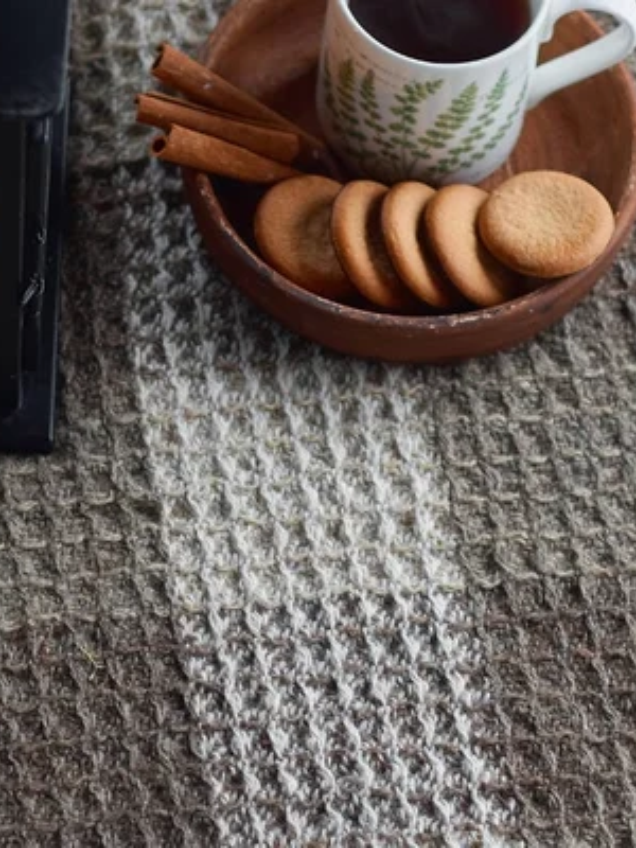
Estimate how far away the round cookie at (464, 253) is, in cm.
104.9
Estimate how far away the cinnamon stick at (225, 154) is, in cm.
104.9
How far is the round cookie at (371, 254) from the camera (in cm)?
104.7
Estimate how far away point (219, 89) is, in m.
1.062
